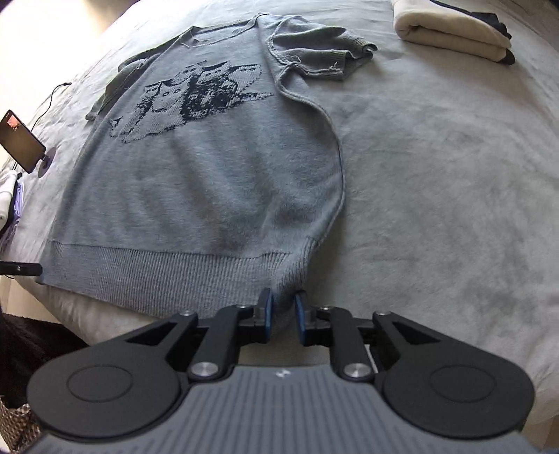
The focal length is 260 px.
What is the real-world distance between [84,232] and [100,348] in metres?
0.291

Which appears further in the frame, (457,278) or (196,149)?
(196,149)

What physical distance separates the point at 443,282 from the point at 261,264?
5.30 inches

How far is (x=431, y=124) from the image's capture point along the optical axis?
21.1cm

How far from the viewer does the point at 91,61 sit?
0.667 m

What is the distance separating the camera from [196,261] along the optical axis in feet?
0.690

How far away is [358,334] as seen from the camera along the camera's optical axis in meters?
0.074

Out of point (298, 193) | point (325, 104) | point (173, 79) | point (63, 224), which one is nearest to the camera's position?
point (298, 193)

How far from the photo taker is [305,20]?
327 millimetres

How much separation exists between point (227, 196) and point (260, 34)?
30.4cm

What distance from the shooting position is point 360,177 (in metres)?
0.208

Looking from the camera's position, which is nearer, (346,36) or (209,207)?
(209,207)

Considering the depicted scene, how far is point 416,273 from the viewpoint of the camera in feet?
0.552

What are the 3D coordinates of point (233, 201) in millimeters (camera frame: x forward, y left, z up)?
(222, 41, 27)

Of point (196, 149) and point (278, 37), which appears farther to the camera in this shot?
point (278, 37)

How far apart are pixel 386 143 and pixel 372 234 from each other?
91mm

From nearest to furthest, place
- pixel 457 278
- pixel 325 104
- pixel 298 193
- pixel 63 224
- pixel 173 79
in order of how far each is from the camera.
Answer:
1. pixel 457 278
2. pixel 298 193
3. pixel 325 104
4. pixel 63 224
5. pixel 173 79

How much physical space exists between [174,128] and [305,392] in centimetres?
31.9

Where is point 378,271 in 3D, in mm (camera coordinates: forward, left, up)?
(176, -70, -28)

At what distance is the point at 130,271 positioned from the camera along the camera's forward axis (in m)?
0.222

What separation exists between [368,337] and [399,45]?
0.383 m

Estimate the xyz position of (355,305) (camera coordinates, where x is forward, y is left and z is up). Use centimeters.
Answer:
(17.1, -5.2, -5.1)

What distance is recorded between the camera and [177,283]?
207 millimetres
